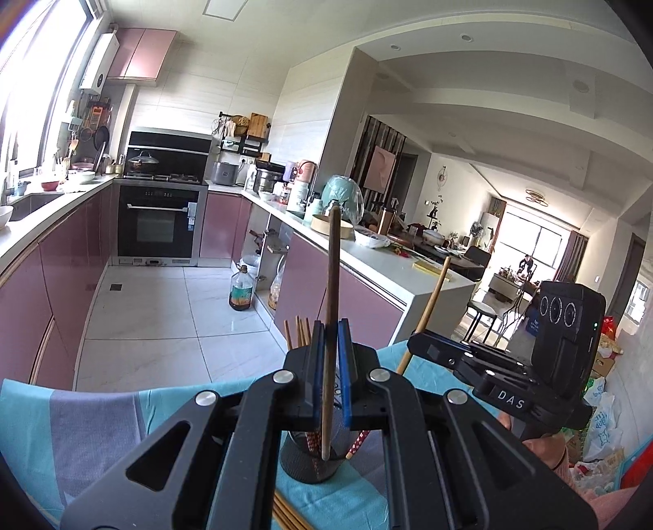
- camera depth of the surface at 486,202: 505 cm
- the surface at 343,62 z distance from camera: 144 cm
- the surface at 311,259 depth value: 118 cm
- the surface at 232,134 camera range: 219 cm
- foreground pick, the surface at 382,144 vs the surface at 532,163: the surface at 532,163
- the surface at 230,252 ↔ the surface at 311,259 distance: 139 cm
